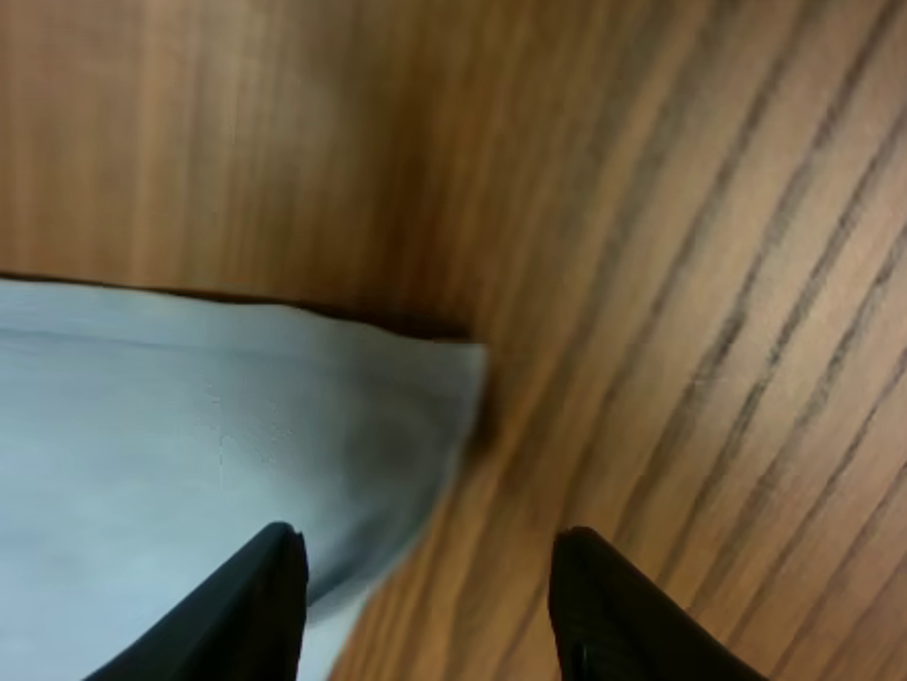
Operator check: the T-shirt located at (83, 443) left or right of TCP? left
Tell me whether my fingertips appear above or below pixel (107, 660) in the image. above
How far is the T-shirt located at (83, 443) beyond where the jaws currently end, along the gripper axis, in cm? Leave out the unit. 2.5
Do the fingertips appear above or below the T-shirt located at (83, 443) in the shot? below
